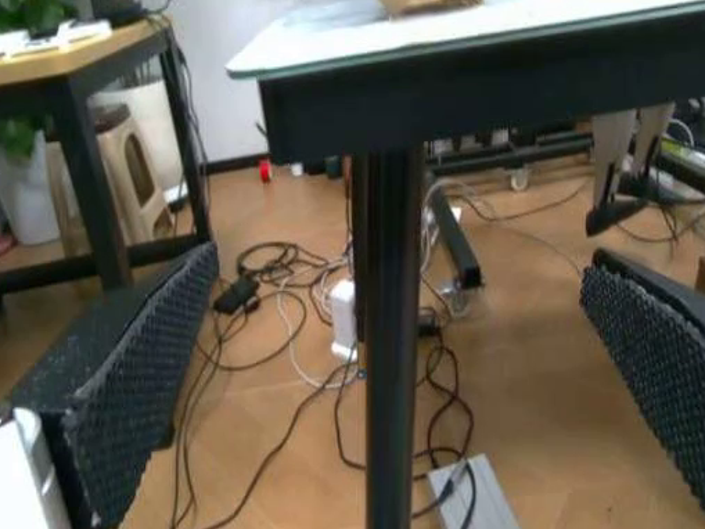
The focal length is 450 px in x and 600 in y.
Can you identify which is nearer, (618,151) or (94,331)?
(94,331)

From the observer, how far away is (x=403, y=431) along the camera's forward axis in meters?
0.401

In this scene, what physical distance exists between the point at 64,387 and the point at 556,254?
5.599 feet

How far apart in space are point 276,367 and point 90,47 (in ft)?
2.497

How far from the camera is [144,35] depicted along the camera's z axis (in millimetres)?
1241

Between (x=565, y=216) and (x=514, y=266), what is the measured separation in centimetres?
38.8

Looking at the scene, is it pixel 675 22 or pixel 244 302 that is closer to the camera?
pixel 675 22

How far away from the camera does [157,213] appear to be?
6.755 ft

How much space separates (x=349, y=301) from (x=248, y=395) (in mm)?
344

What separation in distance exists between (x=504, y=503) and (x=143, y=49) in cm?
124.8

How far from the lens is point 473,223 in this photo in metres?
1.829

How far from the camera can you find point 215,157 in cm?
266.3

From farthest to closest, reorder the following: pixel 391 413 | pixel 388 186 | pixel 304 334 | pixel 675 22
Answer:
pixel 304 334
pixel 391 413
pixel 388 186
pixel 675 22

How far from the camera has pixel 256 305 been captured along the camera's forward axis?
159.1 centimetres

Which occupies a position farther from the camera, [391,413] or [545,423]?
[545,423]

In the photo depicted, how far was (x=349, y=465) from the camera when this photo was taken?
1.046 metres

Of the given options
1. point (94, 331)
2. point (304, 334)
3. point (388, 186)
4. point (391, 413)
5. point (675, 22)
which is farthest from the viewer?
point (304, 334)

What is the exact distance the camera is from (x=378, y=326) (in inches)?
14.56

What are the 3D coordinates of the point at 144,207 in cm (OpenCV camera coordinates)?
(-90.2, -18.9, 197.0)

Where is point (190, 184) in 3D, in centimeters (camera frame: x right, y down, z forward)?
(-58.7, -21.9, 164.4)

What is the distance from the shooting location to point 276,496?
1015 mm

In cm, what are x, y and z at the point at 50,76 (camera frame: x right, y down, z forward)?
(-56.3, -26.3, 84.2)

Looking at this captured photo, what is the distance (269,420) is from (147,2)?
6.538 ft
